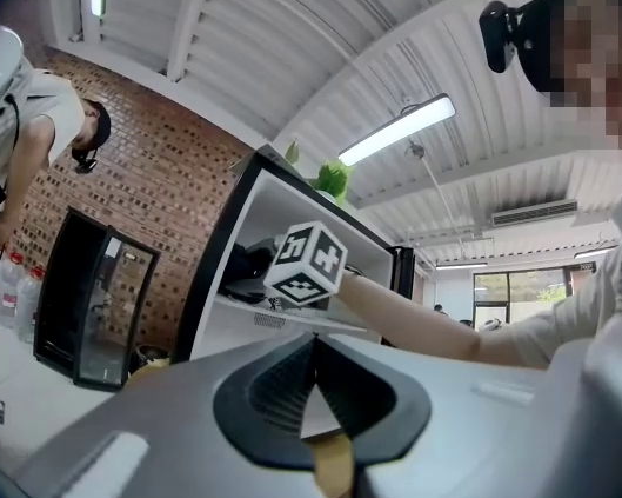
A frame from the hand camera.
For the log: distance between the surface at (314, 144) and the surface at (360, 91)?
82.0 cm
Which is at a greater distance from the camera, the surface at (296, 198) or the surface at (360, 91)?
the surface at (360, 91)
For this image, determine the depth of the surface at (314, 144).
195.4 cm
in the picture how much farther away the surface at (276, 227) is than the surface at (323, 280)
20.4 cm
From the camera, how far is the surface at (291, 153)?
39.5 cm
Could you estimate how far the surface at (369, 260) is from the camera?
45.6 cm
How far is the surface at (323, 280) from the surface at (291, 153)?
33.6 cm
what's the real distance the surface at (296, 198) to the surface at (369, 260)
27.4 cm
